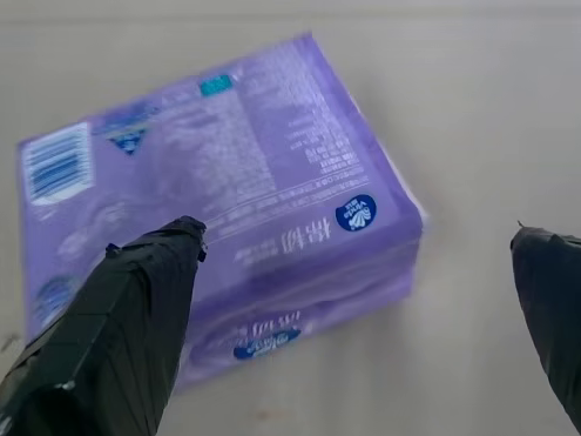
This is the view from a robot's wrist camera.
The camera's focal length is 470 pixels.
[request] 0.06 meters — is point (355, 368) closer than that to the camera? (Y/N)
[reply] N
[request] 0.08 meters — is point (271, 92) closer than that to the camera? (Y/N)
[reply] N
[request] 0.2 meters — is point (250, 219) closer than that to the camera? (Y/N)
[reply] Y
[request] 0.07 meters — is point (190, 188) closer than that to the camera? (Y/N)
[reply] N
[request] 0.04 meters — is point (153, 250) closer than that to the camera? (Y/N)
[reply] N
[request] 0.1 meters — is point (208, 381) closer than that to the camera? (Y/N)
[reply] N
